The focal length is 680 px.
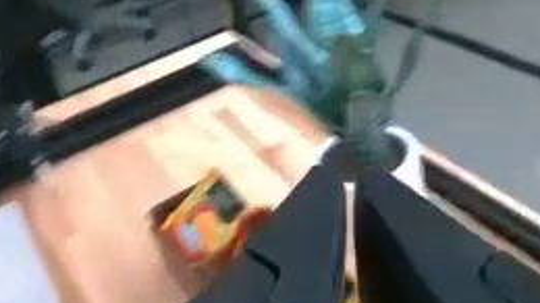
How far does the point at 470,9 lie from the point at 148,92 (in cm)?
239.2

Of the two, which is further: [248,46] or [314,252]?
[248,46]

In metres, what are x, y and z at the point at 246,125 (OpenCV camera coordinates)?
(-0.029, -0.034, 0.843)

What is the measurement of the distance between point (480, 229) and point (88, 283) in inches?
14.47

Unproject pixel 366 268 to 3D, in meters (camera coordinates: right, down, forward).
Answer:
(0.013, 0.016, 0.095)

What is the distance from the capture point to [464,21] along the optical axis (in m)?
2.936

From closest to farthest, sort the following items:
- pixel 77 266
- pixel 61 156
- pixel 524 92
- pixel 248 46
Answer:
pixel 77 266, pixel 61 156, pixel 248 46, pixel 524 92

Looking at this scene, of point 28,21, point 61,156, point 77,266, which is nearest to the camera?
point 28,21

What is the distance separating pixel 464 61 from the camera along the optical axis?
8.640 ft

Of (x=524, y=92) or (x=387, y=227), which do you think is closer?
(x=387, y=227)

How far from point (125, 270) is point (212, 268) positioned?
12.7cm

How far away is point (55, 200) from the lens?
2.629 ft

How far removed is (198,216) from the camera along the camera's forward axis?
608mm

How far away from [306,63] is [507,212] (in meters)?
0.215

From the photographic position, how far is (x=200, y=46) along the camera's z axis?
1.077m

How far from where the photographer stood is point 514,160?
6.687ft

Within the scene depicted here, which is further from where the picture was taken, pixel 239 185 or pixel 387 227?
pixel 239 185

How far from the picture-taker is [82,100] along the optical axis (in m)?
1.013

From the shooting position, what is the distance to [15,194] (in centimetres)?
83.2

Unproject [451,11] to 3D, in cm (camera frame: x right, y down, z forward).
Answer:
(84.9, -65.5, 304.9)

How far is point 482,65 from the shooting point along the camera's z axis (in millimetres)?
2565

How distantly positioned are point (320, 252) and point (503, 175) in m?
2.041

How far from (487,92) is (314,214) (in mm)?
2455
